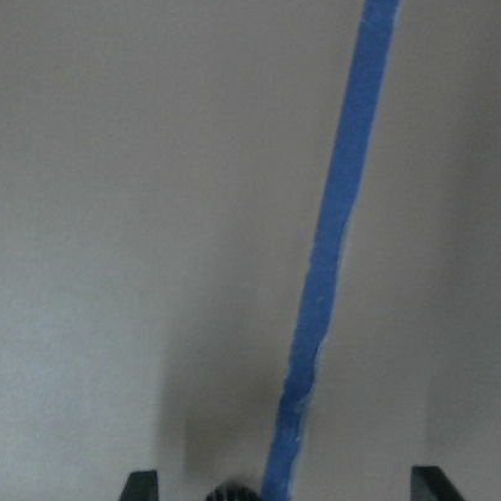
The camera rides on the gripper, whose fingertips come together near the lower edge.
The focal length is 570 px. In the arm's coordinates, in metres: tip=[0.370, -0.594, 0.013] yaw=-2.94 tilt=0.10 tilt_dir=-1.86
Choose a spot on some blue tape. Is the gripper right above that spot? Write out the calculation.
Blue tape: at (378, 18)
Where the gripper would land: (276, 471)
Error right in the image ≈ 0.031 m
Error up in the image ≈ 0.137 m
Image right, in the arm's axes = (cos(yaw), sin(yaw)) = (cos(-2.94), sin(-2.94)) = (-0.980, -0.200)
Image up, in the arm's axes = (-sin(yaw), cos(yaw)) = (0.200, -0.980)
Move = error right · image right + error up · image up = 0.031 · (-0.980, -0.200) + 0.137 · (0.200, -0.980) = (-0.003, -0.140) m
Goal = tip + move = (0.370, -0.594) + (-0.003, -0.140) = (0.367, -0.734) m
Length of the move = √((-0.003)² + (-0.140)²) = 0.140 m
Lined up (within 0.02 m)? 0.140 ≥ 0.02, so no
